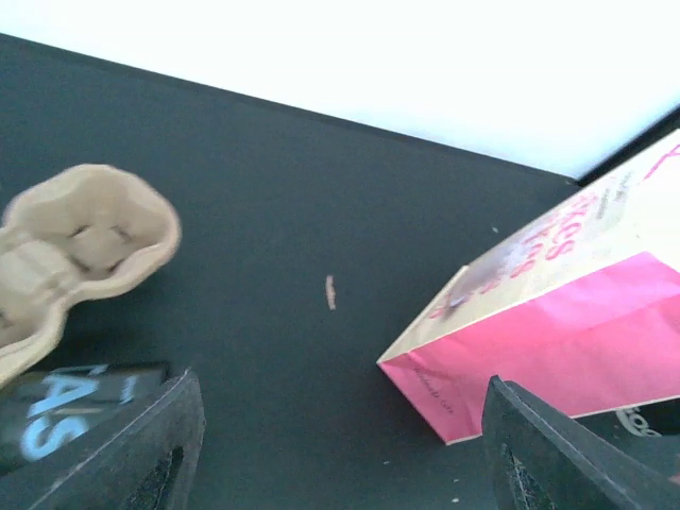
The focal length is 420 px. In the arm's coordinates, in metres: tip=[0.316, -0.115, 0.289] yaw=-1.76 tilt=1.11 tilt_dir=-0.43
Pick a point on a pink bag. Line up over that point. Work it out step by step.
Pink bag: pixel (565, 310)
Spot straight below the gripper: (182, 497)
Error right in the image ≈ 0.187 m
Error up in the image ≈ 0.097 m
Image right, in the arm's axes = (cos(yaw), sin(yaw)) = (cos(-1.76), sin(-1.76)) = (-0.188, -0.982)
Image up, in the arm's axes = (-sin(yaw), cos(yaw)) = (0.982, -0.188)
Move = error right · image right + error up · image up = 0.187 · (-0.188, -0.982) + 0.097 · (0.982, -0.188) = (0.060, -0.202) m
Target = tip + move = (0.316, -0.115) + (0.060, -0.202) = (0.376, -0.317) m
Length of the move = √(0.060² + (-0.202)²) = 0.211 m
Lined up already (within 0.02 m)? 0.211 ≥ 0.02, so no
